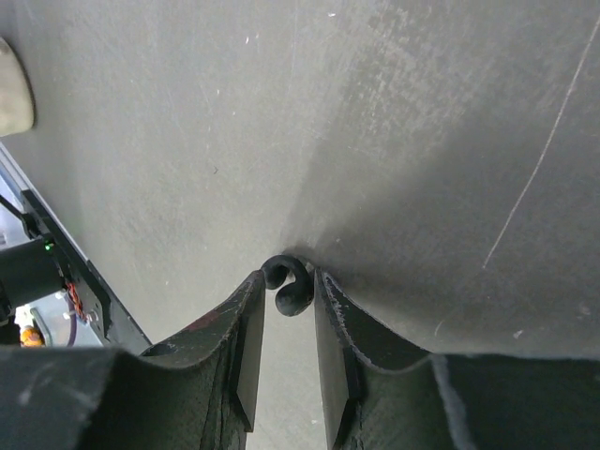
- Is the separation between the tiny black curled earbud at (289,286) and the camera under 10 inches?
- Yes.
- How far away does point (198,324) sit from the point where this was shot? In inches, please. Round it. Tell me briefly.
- Close to 4 inches.
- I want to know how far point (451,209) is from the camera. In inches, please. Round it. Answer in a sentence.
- That's 4 inches.
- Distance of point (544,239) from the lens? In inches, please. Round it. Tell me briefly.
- Estimated at 4 inches.
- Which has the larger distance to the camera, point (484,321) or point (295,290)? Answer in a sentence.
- Point (295,290) lies farther out.
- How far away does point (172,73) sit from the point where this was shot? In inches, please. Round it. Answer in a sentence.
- The depth is 7 inches.
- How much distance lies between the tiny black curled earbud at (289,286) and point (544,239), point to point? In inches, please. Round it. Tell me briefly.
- 4 inches or so.
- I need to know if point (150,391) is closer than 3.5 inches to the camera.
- Yes.
